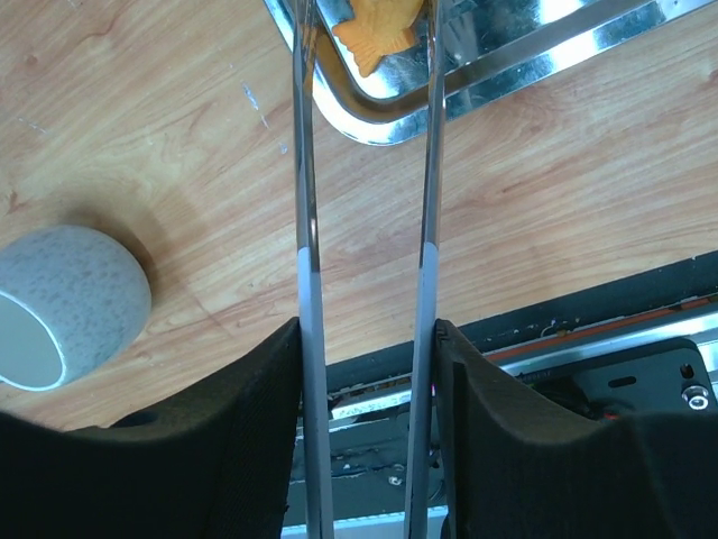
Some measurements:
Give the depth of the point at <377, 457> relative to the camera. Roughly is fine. 15 inches
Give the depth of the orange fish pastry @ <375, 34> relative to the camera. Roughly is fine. 9 inches
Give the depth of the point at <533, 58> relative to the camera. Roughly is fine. 8 inches
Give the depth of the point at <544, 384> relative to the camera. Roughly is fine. 12 inches
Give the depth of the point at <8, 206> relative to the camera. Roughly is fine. 14 inches
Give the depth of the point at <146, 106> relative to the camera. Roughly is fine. 12 inches
